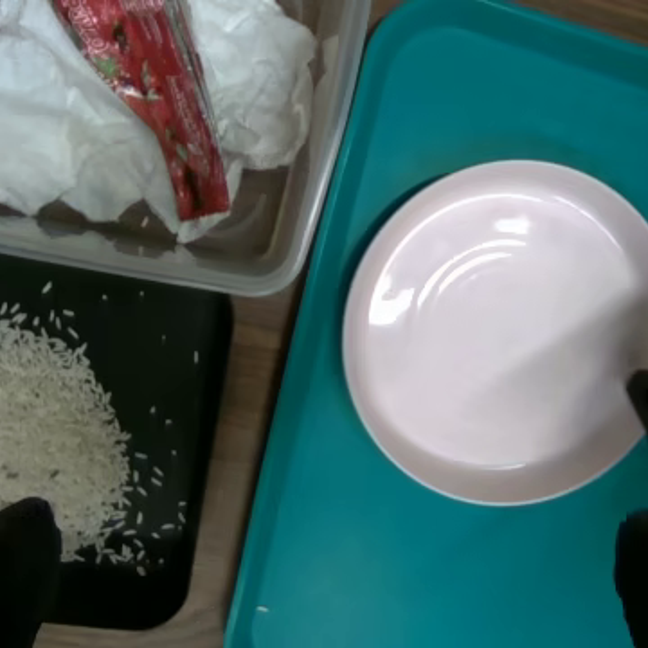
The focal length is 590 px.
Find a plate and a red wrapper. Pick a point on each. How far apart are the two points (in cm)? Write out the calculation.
Plate: at (512, 303), depth ≈ 33.0 cm
Red wrapper: at (132, 33), depth ≈ 25.4 cm
Gap across the image ≈ 22.0 cm
Depth gap = 33.0 - 25.4 = 7.6 cm
Straight-line distance = sqrt(gap across the image^2 + depth gap^2) = sqrt(22.0^2 + 7.6^2) = 23.3 cm
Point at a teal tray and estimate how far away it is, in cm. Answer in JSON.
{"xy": [387, 566], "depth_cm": 34.4}
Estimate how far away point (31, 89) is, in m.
0.268
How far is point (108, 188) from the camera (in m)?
0.288
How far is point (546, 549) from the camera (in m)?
0.356
